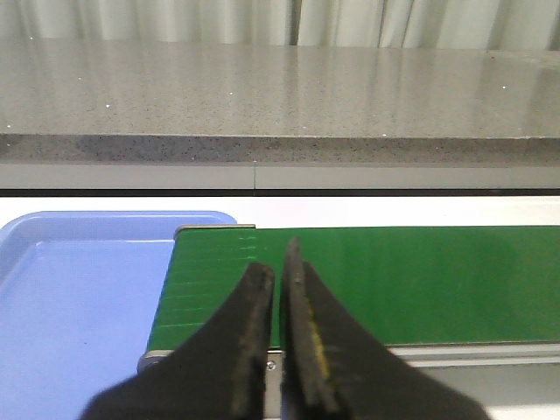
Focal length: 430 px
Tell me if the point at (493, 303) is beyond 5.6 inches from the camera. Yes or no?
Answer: Yes.
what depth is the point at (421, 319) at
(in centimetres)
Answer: About 33.0 centimetres.
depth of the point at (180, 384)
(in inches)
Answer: About 2.4 inches.
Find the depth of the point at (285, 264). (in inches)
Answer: About 4.8 inches.
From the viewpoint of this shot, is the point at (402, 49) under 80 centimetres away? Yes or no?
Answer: No.
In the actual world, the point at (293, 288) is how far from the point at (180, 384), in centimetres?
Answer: About 4.2 centimetres.
